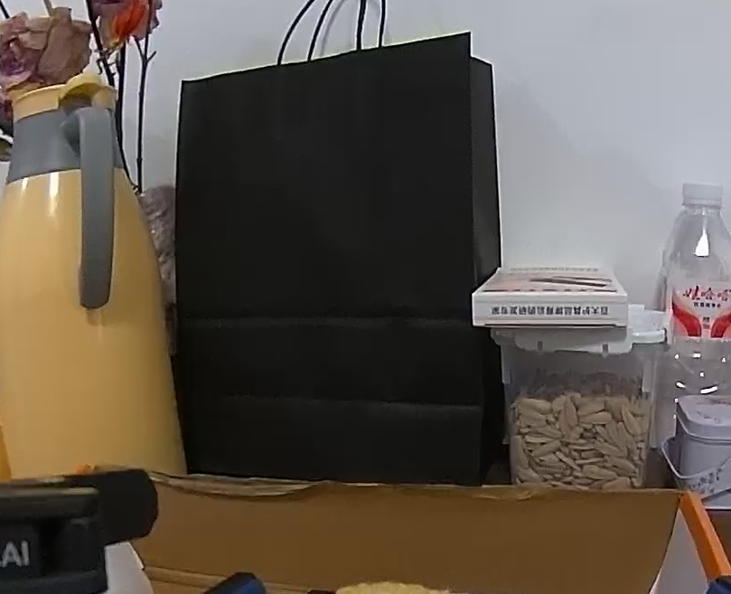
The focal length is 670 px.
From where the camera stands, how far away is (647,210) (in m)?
0.52

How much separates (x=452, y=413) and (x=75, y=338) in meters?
0.27

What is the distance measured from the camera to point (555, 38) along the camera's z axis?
0.53 meters

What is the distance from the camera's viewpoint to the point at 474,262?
1.488 ft

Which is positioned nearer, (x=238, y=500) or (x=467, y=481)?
(x=238, y=500)

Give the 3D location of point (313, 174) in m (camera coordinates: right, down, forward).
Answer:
(-0.041, -0.092, 0.500)

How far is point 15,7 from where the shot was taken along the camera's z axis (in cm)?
71.8

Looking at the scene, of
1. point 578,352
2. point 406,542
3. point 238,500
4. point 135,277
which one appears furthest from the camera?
point 135,277

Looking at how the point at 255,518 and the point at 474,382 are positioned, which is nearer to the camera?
the point at 255,518

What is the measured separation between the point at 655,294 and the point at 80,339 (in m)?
0.44

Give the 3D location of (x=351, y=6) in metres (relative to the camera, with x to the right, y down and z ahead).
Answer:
(-0.023, -0.269, 0.582)

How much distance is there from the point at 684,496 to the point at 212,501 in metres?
0.24

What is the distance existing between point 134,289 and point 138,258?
2.3 cm

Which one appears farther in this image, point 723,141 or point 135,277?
point 723,141

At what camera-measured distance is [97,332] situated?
1.379 feet

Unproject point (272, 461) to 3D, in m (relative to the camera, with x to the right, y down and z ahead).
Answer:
(-0.077, 0.129, 0.526)

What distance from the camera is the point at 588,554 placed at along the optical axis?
11.26 inches

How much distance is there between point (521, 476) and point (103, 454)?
0.29 metres

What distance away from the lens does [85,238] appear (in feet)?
1.27

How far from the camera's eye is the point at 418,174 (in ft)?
1.52

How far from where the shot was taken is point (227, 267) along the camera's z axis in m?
0.53

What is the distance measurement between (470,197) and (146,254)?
0.747ft

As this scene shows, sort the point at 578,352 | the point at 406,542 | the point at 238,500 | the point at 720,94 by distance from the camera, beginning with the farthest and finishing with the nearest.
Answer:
the point at 720,94 > the point at 578,352 > the point at 238,500 > the point at 406,542
